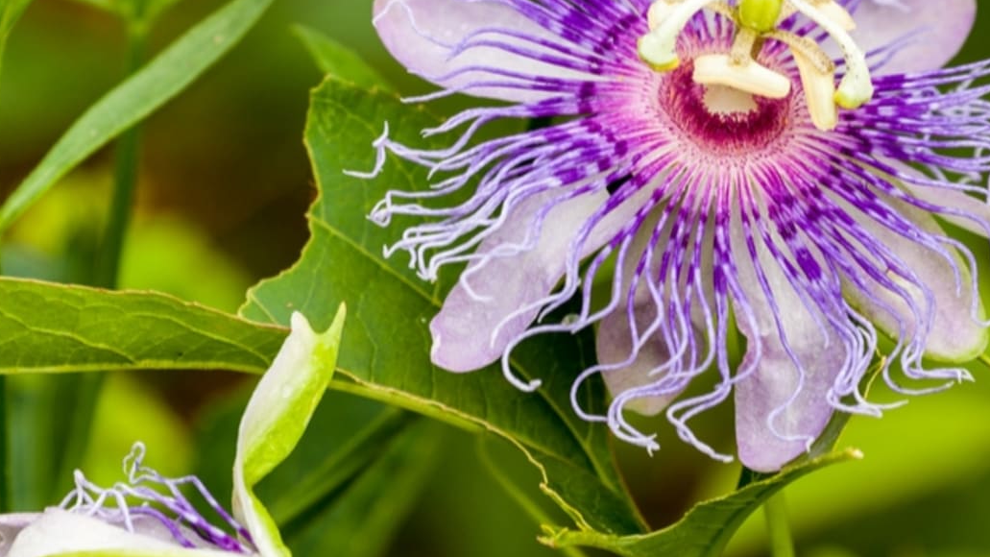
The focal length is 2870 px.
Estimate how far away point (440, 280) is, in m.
0.288
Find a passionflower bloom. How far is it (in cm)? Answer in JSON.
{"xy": [706, 148], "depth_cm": 30.1}
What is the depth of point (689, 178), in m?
0.298
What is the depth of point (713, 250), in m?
0.293
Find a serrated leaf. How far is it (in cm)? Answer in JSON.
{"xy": [416, 301], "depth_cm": 28.8}
